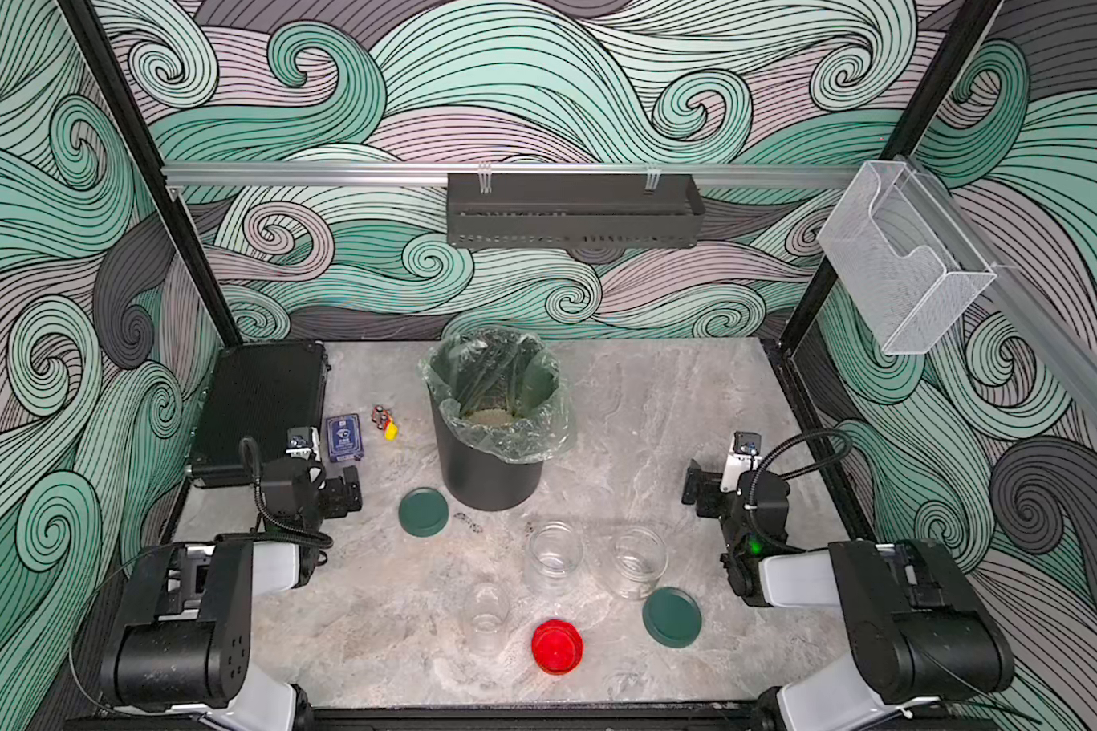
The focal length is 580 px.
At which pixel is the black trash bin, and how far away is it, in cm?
(476, 477), 96.0 cm
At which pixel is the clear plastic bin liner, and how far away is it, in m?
(502, 394), 1.009 m
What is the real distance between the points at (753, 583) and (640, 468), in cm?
35.4
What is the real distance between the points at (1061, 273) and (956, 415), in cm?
23.4
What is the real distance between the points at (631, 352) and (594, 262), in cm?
21.7
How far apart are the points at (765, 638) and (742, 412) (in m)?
0.432
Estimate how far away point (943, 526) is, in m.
0.870
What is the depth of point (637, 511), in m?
0.988
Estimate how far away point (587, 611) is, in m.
0.879
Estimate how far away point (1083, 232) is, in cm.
66.7
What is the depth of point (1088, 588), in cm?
66.4
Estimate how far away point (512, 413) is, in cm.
102.9
